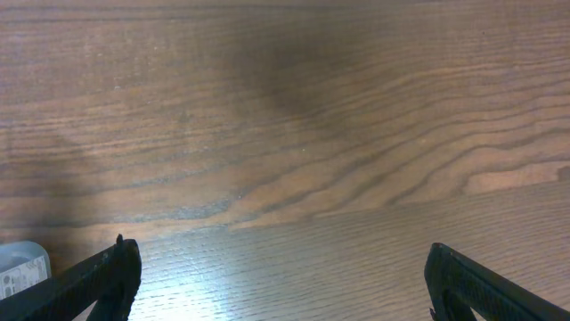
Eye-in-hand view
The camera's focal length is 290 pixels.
Give the lateral move that would center the gripper on the bottle. Use mm. Format: JSON Positive means right.
=> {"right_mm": -204}
Forward distance along the gripper's pointing direction, fingertips to the bottle? Use mm. Format: JSON
=> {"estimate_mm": 100}
